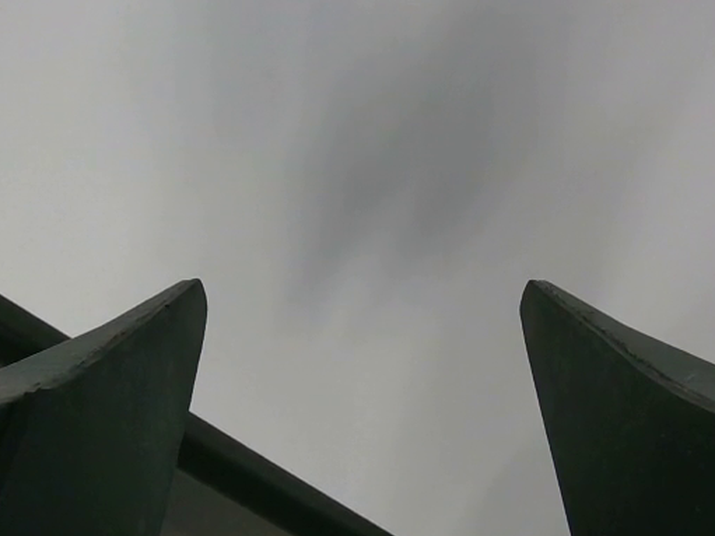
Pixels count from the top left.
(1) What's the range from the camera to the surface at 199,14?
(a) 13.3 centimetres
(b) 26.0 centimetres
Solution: b
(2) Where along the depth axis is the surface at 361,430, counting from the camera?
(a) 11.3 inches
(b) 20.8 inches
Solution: a
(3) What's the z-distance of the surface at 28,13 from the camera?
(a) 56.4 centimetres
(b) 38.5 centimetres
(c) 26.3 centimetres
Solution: c
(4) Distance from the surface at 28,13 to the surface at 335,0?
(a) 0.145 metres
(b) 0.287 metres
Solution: a
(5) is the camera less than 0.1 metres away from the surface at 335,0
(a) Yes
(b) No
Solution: b
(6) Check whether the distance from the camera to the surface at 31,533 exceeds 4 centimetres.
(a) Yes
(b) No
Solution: a
